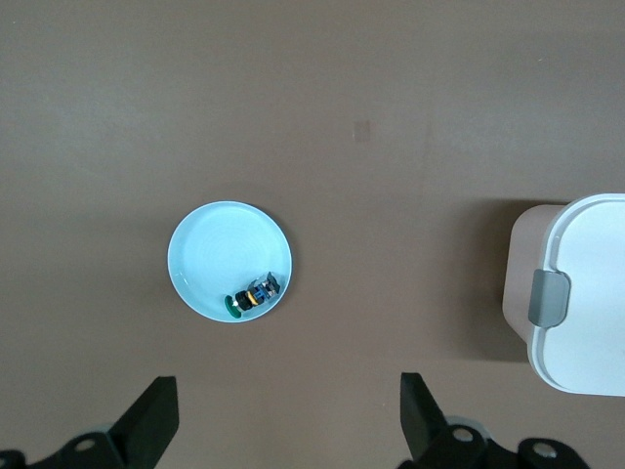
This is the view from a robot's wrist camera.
Prompt: How far from the camera would you say the spot at x=178, y=200 is (cm)? Leave out the unit.
Response: 56.3

Prompt: Q: distance between the spot at x=77, y=240 and the spot at x=402, y=95 (cm)? Leave out the unit.
Response: 53.1

Prompt: Tell me how far it is between the spot at x=586, y=97 and the spot at x=178, y=200. (in cm) Leave out the unit.
Response: 60.2

Prompt: Which one is deeper in the image, the spot at x=586, y=97 or the spot at x=594, y=441?
Response: spot at x=594, y=441

Prompt: The spot at x=475, y=131: more than 100 cm from the lens or not?
Response: Nope

Prompt: Let me know the depth of the spot at x=77, y=240. (in cm) Leave out the unit.
Response: 57.6

Prompt: If you stretched a string from the spot at x=31, y=165 straight to the spot at x=594, y=441, how long would it be (cm)? Leave out the unit.
Response: 98.3

